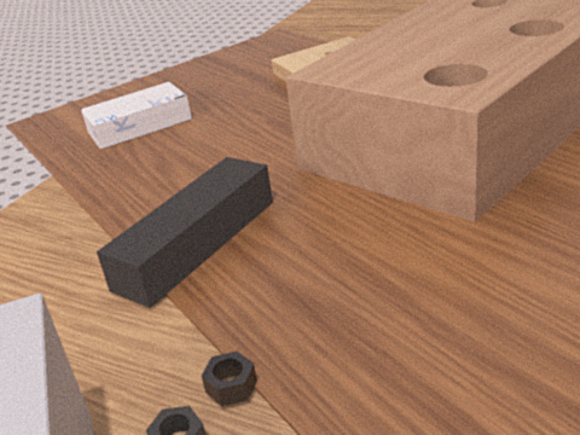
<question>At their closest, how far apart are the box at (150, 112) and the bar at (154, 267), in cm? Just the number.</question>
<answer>10.7</answer>
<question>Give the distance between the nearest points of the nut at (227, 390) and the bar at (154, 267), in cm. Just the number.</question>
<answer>5.1</answer>
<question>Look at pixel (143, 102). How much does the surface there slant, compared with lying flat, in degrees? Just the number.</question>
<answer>2</answer>
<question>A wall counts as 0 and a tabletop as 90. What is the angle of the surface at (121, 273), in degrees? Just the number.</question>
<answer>0</answer>
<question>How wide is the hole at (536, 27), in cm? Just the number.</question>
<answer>2.5</answer>
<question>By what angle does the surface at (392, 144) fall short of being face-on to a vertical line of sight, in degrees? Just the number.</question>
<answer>90</answer>
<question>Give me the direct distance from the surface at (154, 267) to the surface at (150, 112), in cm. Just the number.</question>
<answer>17.7</answer>
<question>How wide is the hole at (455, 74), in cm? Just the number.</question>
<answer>2.7</answer>
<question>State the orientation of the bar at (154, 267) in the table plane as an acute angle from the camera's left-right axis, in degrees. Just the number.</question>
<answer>57</answer>
